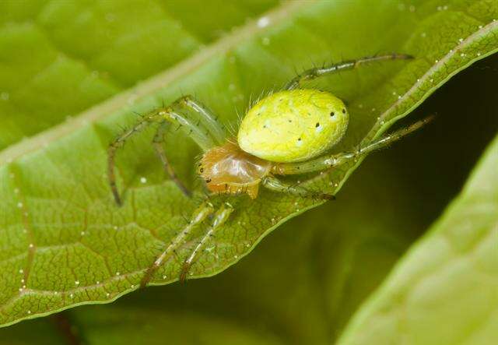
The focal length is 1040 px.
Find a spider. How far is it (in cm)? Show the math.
Position in the image: (257, 147)
Edge pixels: (117, 203), (408, 58)
Size in the image = sqrt((408 - 117)^2 + (203 - 58)^2) = 325 px
Actual size ≈ 1.4 cm
Depth = focal length * actual size / size in the image = 1040 * 1.4 / 325 = 4.5 cm
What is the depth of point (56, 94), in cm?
4.7
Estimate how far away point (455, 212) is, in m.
0.033
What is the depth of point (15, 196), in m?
0.046
